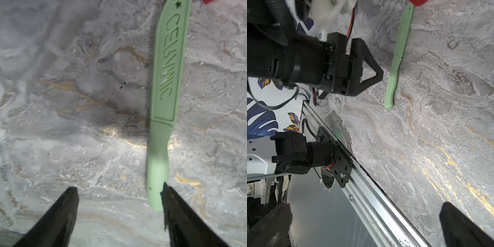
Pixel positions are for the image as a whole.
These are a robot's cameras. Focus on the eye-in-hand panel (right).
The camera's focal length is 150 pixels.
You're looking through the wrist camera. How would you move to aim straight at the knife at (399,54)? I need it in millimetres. right: 54 mm, up: 70 mm
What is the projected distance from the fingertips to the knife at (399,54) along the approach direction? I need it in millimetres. 226 mm
